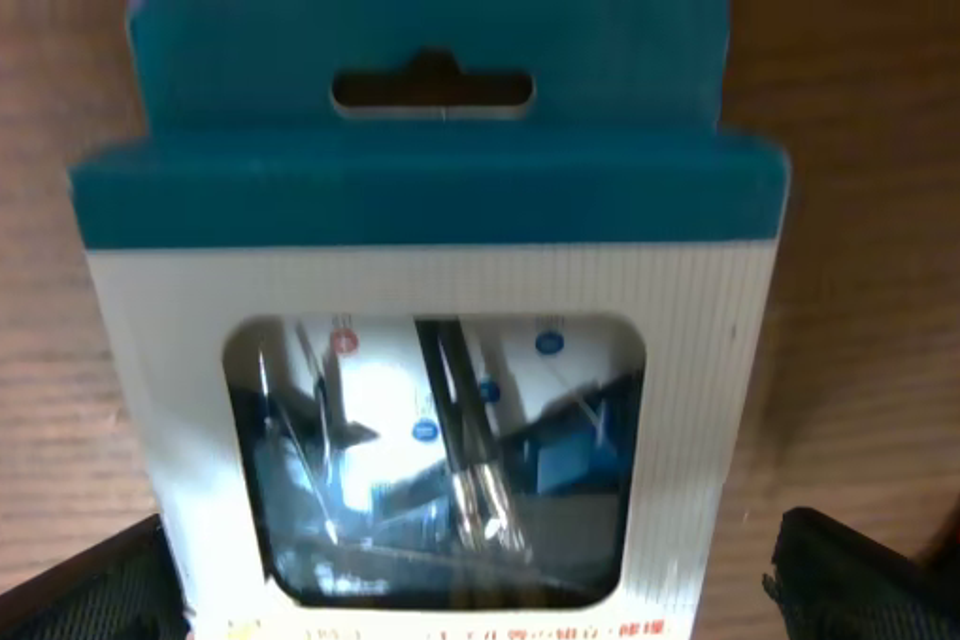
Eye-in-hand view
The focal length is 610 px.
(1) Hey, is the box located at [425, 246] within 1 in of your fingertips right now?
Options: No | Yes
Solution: No
